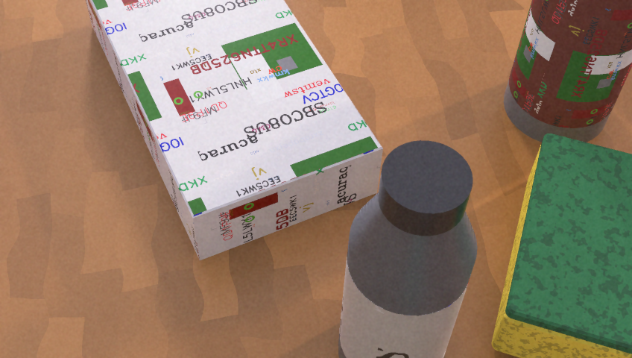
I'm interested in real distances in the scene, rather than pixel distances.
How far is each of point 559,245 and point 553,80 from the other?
93mm

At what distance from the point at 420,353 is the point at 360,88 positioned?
188 millimetres

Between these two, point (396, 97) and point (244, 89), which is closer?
point (244, 89)

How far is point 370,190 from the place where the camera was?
1.398 feet

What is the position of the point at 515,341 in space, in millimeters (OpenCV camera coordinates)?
(87, 71, 367)

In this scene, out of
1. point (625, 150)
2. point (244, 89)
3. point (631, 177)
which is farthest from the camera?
point (625, 150)

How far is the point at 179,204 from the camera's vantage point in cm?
40.4

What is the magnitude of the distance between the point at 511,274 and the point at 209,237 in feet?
0.454

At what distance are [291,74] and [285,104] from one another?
2.0cm

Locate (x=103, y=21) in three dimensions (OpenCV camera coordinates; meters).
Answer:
(-0.113, -0.084, 0.449)

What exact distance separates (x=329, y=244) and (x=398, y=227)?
136 millimetres

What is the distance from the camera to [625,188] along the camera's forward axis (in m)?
0.390

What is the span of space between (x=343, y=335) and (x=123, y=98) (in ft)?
0.647

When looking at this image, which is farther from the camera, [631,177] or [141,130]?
[141,130]

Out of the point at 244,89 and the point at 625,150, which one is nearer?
the point at 244,89

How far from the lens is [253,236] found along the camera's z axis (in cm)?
40.9

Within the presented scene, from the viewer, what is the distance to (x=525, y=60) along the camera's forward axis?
0.430 meters

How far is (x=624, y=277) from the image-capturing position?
0.361 meters

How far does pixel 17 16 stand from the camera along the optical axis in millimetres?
504

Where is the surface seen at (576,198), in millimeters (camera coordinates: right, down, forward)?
(119, 9, 386)

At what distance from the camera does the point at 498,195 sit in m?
0.433

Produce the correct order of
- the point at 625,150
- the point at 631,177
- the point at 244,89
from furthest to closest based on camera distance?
the point at 625,150, the point at 244,89, the point at 631,177

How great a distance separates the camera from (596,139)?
457 mm
